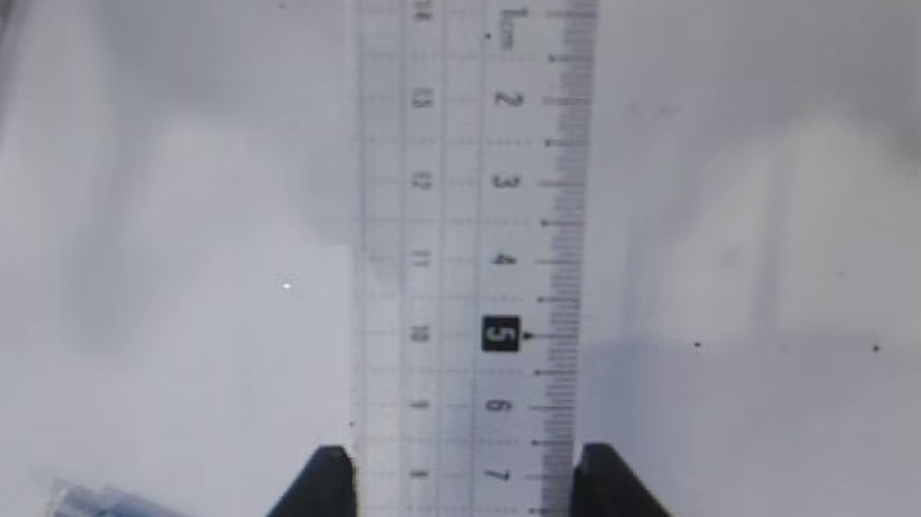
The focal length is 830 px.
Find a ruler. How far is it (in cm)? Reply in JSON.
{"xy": [472, 259], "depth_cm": 10.2}
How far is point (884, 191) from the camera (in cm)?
16.1
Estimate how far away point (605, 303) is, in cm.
16.8
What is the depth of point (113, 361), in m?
0.17
